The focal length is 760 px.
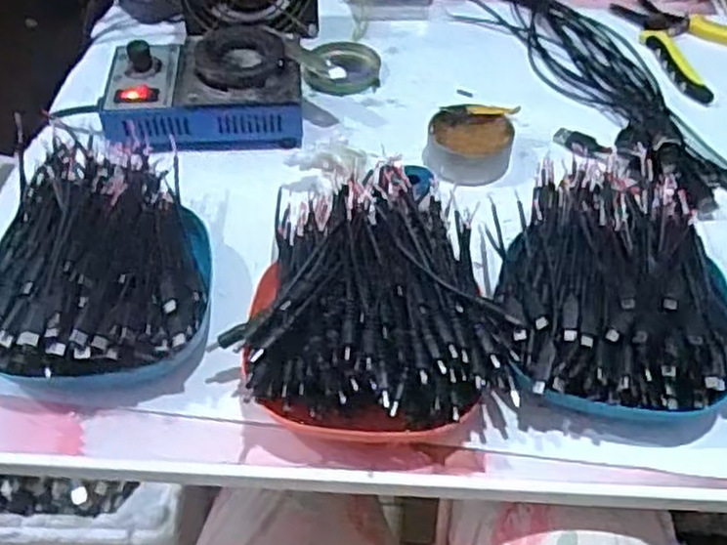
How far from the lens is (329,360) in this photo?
15.21 inches

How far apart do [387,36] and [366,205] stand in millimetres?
298

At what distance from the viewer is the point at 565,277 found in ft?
1.45

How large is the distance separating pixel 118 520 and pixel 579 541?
448mm

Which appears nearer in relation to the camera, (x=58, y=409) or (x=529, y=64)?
(x=58, y=409)

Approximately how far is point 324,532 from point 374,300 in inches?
8.48

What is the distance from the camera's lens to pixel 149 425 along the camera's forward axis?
16.94 inches

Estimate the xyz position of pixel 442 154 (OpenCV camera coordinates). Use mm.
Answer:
(58, -87, 563)

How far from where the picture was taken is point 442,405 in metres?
0.39

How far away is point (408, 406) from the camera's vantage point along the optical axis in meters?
0.39

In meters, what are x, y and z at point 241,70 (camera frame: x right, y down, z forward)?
(-0.092, -0.153, 0.575)

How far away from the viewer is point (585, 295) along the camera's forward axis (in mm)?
431

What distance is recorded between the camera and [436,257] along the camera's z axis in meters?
0.45

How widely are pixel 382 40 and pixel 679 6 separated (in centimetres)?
29.1

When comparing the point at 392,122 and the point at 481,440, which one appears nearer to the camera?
the point at 481,440

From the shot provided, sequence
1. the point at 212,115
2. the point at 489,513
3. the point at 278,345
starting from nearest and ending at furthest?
the point at 278,345, the point at 489,513, the point at 212,115

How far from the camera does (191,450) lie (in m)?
0.42

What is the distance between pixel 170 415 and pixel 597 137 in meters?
0.38

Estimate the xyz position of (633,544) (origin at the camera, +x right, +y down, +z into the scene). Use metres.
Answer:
(0.153, 0.154, 0.430)

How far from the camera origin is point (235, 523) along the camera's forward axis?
54.2 cm

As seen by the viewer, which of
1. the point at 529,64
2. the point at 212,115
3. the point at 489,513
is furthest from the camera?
the point at 529,64

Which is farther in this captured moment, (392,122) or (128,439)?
(392,122)

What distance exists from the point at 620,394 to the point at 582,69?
0.35 meters
